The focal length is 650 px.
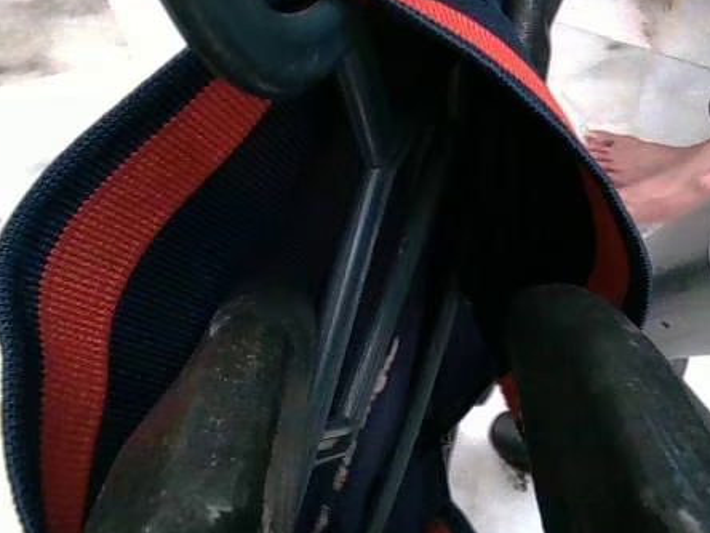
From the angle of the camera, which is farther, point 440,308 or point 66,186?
point 440,308

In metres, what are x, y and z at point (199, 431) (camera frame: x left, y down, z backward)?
(0.015, 0.015, -0.061)

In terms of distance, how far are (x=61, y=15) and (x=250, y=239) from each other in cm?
120.1

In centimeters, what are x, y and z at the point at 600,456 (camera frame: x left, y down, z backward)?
(-2.5, 1.9, -6.4)

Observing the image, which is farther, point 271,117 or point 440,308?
point 440,308

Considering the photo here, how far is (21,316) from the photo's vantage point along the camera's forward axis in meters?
0.080

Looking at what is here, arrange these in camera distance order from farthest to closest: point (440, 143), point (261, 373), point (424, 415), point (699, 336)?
point (699, 336) > point (424, 415) > point (440, 143) > point (261, 373)

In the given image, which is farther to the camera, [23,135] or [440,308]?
[23,135]

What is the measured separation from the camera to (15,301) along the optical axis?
78mm

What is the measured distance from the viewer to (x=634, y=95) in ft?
3.312

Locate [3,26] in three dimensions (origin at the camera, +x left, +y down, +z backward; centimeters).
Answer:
(59.8, -41.0, -110.2)

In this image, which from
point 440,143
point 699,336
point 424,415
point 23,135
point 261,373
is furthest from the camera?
point 23,135

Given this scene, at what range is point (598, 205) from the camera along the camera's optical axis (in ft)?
0.327

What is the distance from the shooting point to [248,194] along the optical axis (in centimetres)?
9.8

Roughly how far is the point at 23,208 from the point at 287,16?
0.039 meters

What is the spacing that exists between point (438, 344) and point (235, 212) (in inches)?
2.26

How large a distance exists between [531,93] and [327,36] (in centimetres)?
2.8

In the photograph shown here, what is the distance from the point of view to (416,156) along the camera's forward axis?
113 mm

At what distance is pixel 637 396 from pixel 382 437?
74 millimetres

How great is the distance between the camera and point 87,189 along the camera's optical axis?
8.0 cm

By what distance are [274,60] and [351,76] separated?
23mm

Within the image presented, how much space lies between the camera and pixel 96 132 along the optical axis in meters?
0.078

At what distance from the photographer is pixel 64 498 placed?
0.088 meters
